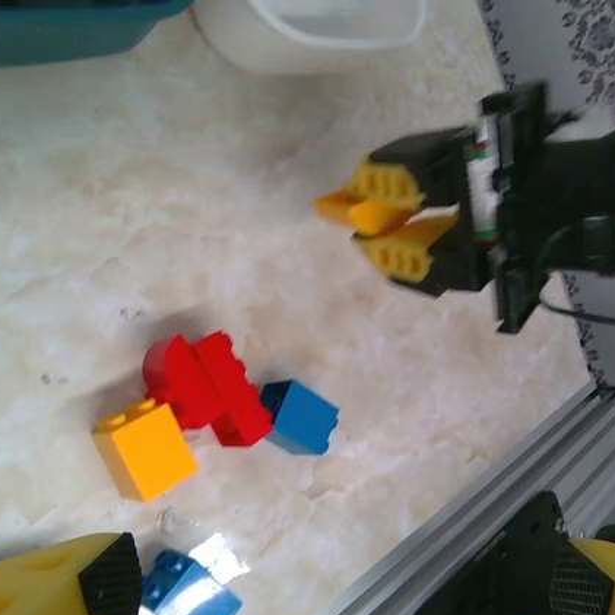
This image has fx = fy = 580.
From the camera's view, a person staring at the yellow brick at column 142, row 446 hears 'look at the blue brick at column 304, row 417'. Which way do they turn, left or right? right
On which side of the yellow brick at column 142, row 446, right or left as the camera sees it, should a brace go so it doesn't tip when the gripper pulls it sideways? right
